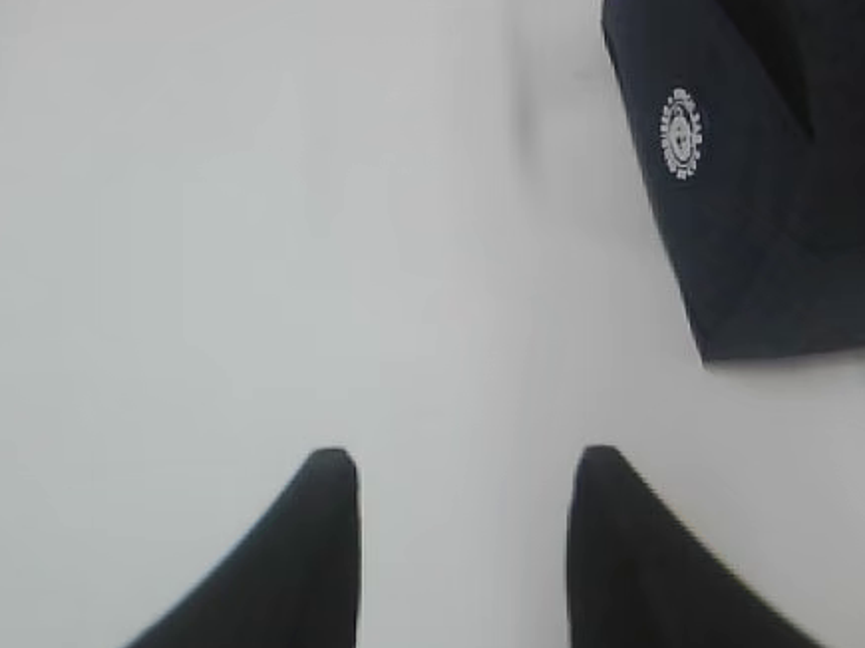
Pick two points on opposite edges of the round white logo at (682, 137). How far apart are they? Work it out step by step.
Actual size ~ 3.6 cm
Endpoints: (682, 90), (682, 179)
Apparent size = 179 - 90 = 89 px
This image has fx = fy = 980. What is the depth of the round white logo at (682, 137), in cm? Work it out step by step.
Depth = focal length * actual size / apparent size = 980 * 3.6 / 89 = 39.6 cm
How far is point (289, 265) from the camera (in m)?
0.453
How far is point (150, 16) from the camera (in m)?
0.576
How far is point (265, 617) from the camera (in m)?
0.081
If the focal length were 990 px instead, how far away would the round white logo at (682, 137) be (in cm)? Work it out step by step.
Depth = focal length * actual size / apparent size = 990 * 3.6 / 89 = 40.0 cm
